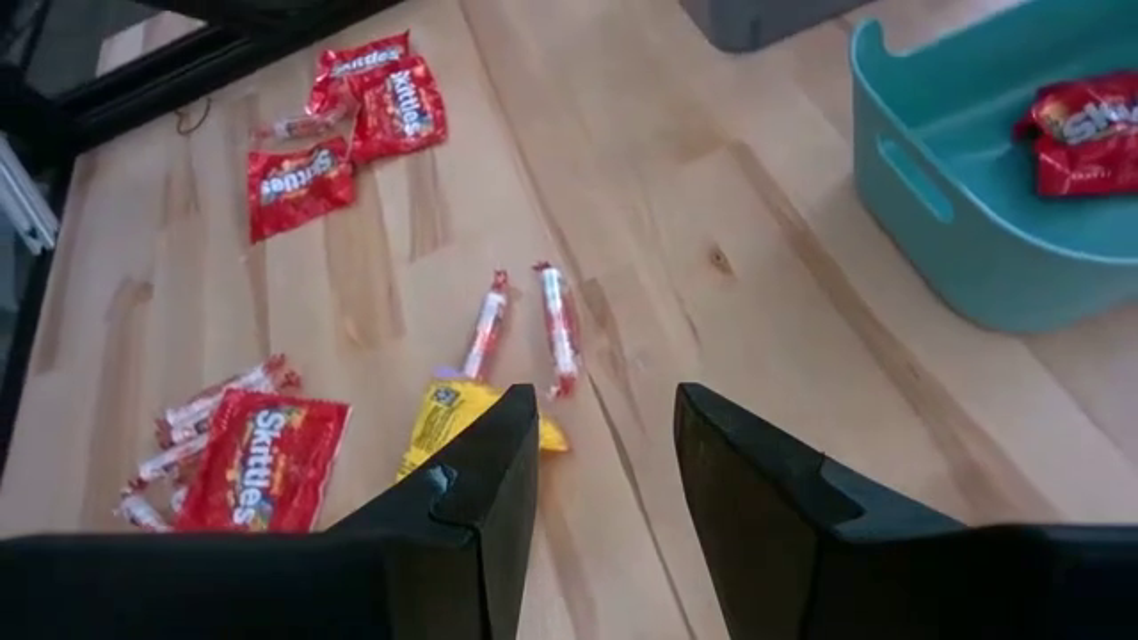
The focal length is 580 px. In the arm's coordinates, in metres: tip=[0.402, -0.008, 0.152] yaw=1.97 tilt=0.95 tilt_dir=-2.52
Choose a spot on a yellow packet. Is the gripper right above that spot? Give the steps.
Yellow packet: at (445, 415)
Going straight down, the gripper lands at: (707, 553)
Gap right in the image ≈ -0.110 m
Gap up in the image ≈ 0.061 m
Image right, in the arm's axes = (cos(yaw), sin(yaw)) = (cos(1.97), sin(1.97)) = (-0.389, 0.921)
Image up, in the arm's axes = (-sin(yaw), cos(yaw)) = (-0.921, -0.389)
Move = gap right * image right + gap up * image up = -0.110 * (-0.389, 0.921) + 0.061 * (-0.921, -0.389) = (-0.013, -0.125) m
Goal = tip + move = (0.402, -0.008) + (-0.013, -0.125) = (0.389, -0.133) m
Length of the move = sqrt((-0.013)^2 + (-0.125)^2) = 0.126 m
Lined up (within 0.02 m)? 0.126 >= 0.02, so no
